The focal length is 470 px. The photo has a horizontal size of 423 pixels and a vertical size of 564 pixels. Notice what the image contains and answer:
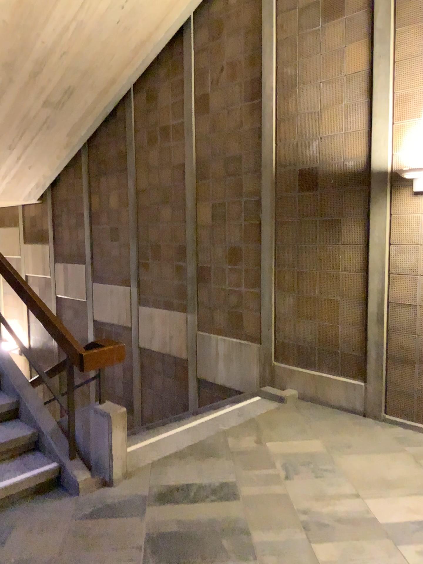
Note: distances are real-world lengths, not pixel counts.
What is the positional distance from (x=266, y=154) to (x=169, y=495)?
3377 mm

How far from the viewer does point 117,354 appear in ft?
10.5

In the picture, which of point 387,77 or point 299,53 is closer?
point 387,77

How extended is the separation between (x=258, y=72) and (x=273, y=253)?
6.26 feet

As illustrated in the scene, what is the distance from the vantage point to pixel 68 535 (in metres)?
2.63

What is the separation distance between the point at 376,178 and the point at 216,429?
2.60 metres

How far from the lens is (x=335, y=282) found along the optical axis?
448cm

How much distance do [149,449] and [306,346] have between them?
1959mm

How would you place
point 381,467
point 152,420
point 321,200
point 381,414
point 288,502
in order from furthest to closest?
point 152,420, point 321,200, point 381,414, point 381,467, point 288,502

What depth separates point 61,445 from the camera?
10.8ft

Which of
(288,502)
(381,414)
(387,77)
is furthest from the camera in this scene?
(381,414)

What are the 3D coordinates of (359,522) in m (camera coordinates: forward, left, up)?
(2.72, -0.86, -1.43)

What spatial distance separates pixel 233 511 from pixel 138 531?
58 centimetres

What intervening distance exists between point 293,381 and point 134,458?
205 cm

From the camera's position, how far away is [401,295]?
404 centimetres

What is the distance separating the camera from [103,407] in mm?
3203

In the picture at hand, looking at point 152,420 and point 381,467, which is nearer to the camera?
point 381,467

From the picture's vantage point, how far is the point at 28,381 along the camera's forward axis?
3.45 m

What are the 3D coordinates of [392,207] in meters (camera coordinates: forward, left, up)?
(4.05, -1.57, 0.59)

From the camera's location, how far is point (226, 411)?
14.5ft

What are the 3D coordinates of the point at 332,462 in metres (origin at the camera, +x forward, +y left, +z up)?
(3.43, -0.89, -1.37)

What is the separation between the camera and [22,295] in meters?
3.35
